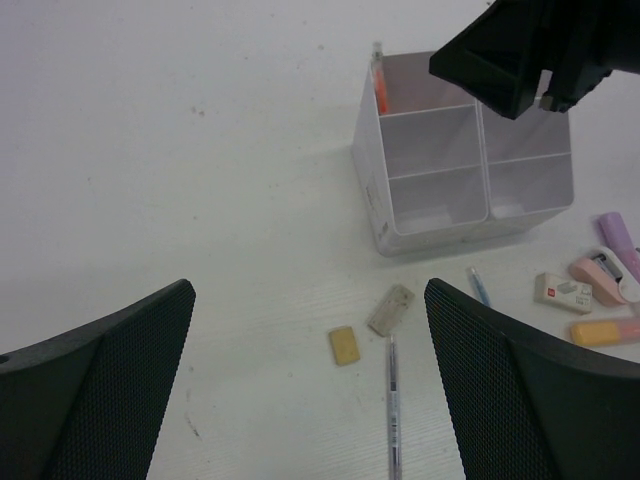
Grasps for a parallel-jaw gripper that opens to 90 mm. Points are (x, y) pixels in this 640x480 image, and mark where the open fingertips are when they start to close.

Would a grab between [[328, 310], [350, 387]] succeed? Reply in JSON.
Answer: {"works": true}

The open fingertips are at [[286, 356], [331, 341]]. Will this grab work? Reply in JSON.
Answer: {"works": false, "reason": "finger_hits_object"}

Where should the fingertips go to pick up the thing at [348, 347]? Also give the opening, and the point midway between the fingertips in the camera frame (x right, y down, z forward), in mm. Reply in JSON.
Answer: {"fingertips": [[321, 352], [365, 341]], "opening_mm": 45, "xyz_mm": [17, 101, 381]}

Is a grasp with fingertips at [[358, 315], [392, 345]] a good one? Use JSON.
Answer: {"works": true}

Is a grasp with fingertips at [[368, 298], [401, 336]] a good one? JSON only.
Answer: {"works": true}

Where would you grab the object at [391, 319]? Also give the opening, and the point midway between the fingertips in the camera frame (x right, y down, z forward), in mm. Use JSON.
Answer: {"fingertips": [[373, 296], [408, 325]], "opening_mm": 45, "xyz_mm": [66, 69, 396]}

